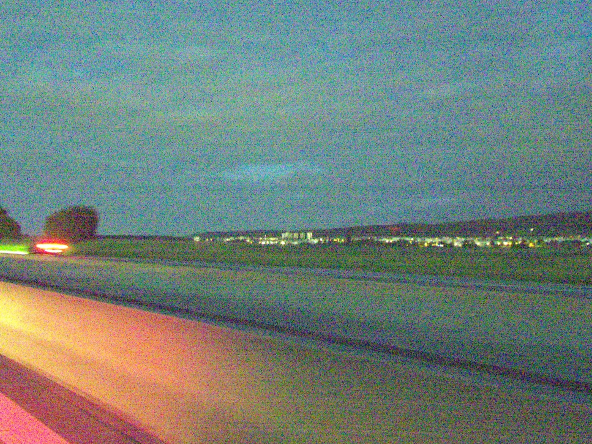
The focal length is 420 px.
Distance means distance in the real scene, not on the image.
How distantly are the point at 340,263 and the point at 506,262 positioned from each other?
870 centimetres

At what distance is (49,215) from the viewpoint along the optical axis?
58.9 m

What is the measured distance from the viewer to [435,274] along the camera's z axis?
68.6 feet

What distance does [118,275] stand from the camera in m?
9.51

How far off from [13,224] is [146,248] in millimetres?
45654

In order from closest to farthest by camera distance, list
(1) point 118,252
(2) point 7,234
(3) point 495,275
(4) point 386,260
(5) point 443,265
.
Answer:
(3) point 495,275 → (5) point 443,265 → (4) point 386,260 → (1) point 118,252 → (2) point 7,234

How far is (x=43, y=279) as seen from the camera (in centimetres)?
1190

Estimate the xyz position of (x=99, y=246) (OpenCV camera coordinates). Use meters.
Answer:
(-22.86, 2.83, 47.36)

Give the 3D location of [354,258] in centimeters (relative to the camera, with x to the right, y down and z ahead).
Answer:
(363, 222, 2691)

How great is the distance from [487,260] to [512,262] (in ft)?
7.69

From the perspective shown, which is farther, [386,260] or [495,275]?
[386,260]

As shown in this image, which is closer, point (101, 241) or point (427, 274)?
point (427, 274)

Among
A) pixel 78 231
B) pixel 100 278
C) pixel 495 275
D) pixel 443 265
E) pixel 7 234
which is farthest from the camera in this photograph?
pixel 7 234

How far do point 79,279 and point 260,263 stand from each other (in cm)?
1886

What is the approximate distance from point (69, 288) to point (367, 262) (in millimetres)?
19400

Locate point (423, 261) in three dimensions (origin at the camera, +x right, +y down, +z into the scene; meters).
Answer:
(7.15, 2.16, 24.52)

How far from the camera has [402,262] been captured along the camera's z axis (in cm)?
2585

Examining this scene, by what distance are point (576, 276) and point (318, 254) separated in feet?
54.9

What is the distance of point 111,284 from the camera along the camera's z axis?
9.68m

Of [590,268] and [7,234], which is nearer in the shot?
[590,268]

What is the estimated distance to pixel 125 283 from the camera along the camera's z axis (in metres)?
9.39

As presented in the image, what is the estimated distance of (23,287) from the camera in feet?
37.6

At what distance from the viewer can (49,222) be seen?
192 feet
